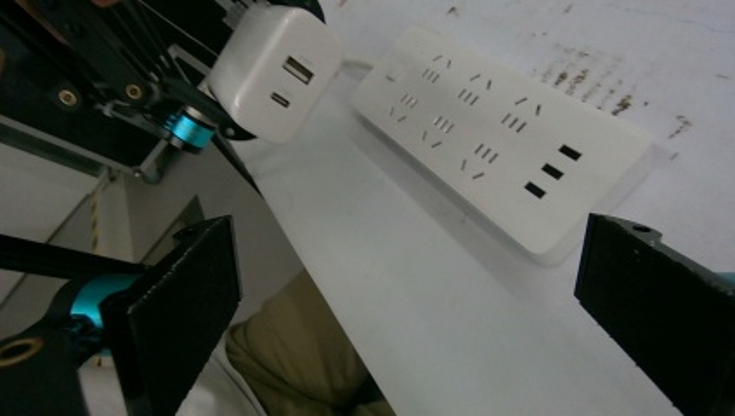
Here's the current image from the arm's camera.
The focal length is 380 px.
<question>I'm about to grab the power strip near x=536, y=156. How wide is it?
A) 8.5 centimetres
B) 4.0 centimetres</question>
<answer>A</answer>
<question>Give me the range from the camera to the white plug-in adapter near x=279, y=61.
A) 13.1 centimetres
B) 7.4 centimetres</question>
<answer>A</answer>
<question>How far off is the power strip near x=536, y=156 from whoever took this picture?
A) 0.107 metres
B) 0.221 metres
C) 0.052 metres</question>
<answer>B</answer>
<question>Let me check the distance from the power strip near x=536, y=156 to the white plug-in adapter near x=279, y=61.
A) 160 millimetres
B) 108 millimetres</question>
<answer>A</answer>
